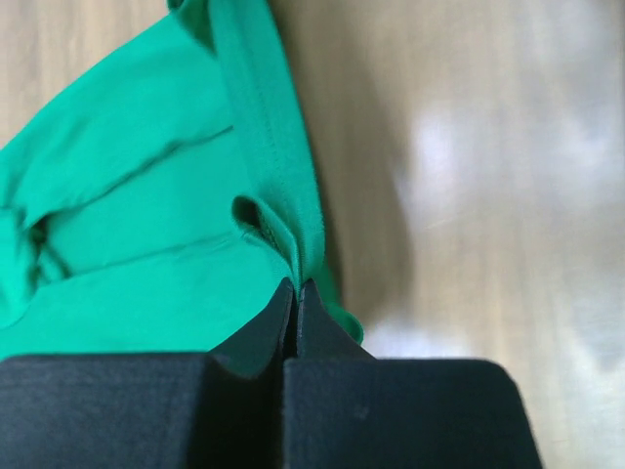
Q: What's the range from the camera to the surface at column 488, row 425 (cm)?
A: 3cm or so.
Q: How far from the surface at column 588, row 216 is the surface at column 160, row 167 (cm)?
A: About 28cm apart.
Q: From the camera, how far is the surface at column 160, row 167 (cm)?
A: Around 29cm.
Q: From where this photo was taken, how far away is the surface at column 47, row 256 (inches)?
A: It's about 13in away.
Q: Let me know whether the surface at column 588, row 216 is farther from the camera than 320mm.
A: no
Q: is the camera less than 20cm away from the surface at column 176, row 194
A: no
